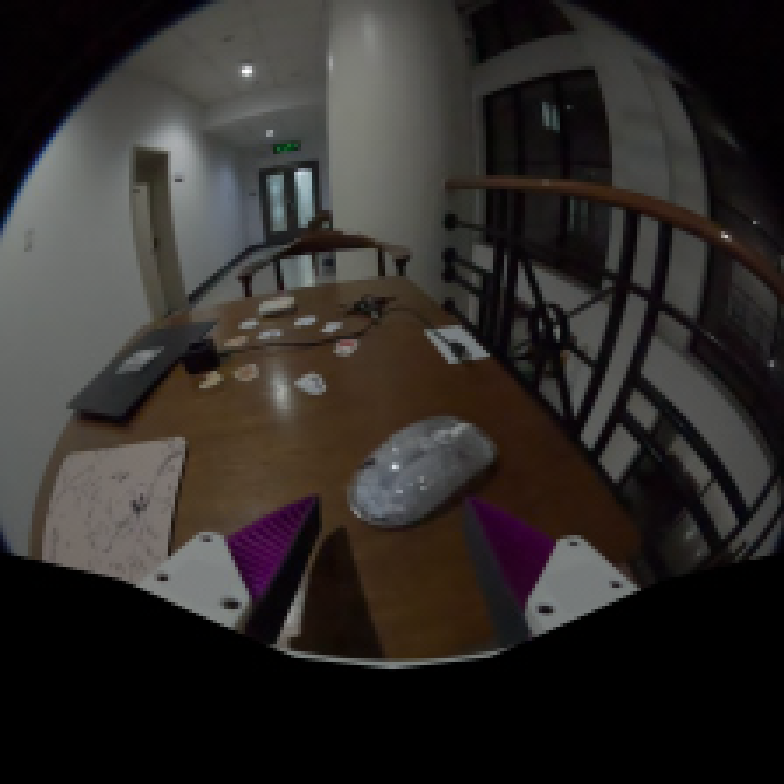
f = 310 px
**A robot must reject the incorrect claim about distance to the camera. Which does it reject: the thick white pillar @ [379, 166] is nearer or the doorway @ [288, 194] is nearer?
[a] the thick white pillar is nearer
[b] the doorway is nearer**
b

**In the camera's view, should the gripper head left or right to get from the brown wooden top rail @ [477, 183] to the doorway @ [288, 194]?
[a] right
[b] left**
b

**Printed on a clear overhead transparency and flipped over, which side of the brown wooden top rail @ [477, 183] would the doorway @ [288, 194] show up on, left or right?
[a] left
[b] right**
b

**Printing this photo line by line beginning at the top, would the thick white pillar @ [379, 166] start printing later than the translucent grey mouse @ [425, 460]?
[a] yes
[b] no**
b

**If the image were displayed upside down on a monitor, which of the translucent grey mouse @ [425, 460] or the doorway @ [288, 194] would a viewer see further up the screen?
[a] the doorway
[b] the translucent grey mouse**
b

